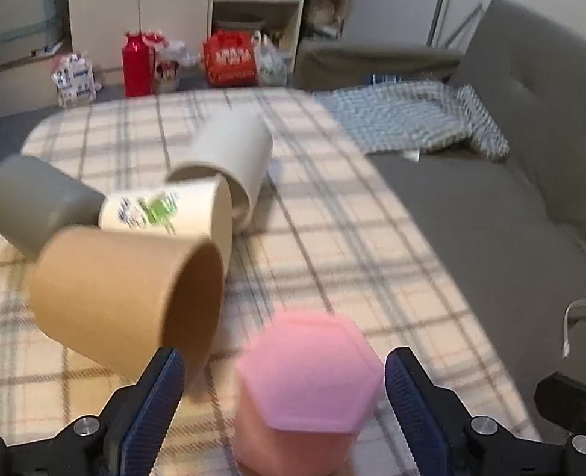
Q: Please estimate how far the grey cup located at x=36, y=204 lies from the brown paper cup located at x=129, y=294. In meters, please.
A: approximately 0.125 meters
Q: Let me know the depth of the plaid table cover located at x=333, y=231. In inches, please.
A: approximately 12.4 inches
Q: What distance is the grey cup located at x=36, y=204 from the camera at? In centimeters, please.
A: approximately 20.6 centimeters
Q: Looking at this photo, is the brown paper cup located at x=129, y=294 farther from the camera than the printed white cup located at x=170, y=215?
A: no
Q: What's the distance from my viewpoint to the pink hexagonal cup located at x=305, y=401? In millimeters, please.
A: approximately 112 millimeters
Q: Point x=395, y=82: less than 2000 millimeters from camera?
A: yes
